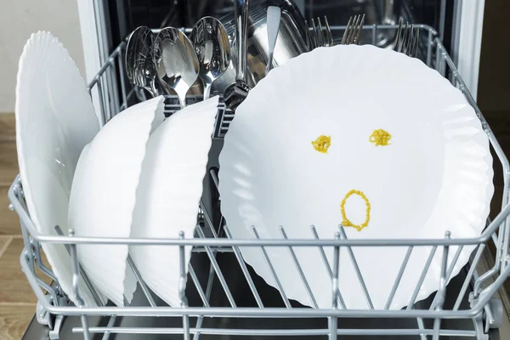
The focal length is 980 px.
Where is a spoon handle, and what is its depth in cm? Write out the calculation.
Position in the image: (272, 32)
Edges: (266, 74), (274, 6)
Size in the image = sqrt((274 - 266)^2 + (74 - 6)^2) = 68 px
Physical size ≈ 7.7 cm
Distance from the camera = focal length * physical size / size in the image = 980 * 7.7 / 68 = 111.0 cm
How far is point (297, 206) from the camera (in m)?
0.972
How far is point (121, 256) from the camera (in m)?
0.828
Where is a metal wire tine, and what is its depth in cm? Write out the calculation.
Position in the image: (356, 269)
Edges: (340, 224), (372, 308)
Size in the image = sqrt((372 - 340)^2 + (308 - 224)^2) = 90 px
Physical size ≈ 7.7 cm
Distance from the camera = focal length * physical size / size in the image = 980 * 7.7 / 90 = 83.8 cm
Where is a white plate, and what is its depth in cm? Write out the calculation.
Position in the image: (52, 141)
Edges: (44, 31), (75, 302)
Size in the image = sqrt((75 - 44)^2 + (302 - 31)^2) = 273 px
Physical size ≈ 24.8 cm
Distance from the camera = focal length * physical size / size in the image = 980 * 24.8 / 273 = 89.0 cm
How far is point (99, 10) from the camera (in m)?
1.049
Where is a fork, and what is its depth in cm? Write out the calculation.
Position in the image: (407, 40)
Edges: (400, 18), (410, 56)
Size in the image = sqrt((410 - 400)^2 + (56 - 18)^2) = 39 px
Physical size ≈ 4.5 cm
Distance from the camera = focal length * physical size / size in the image = 980 * 4.5 / 39 = 113.1 cm
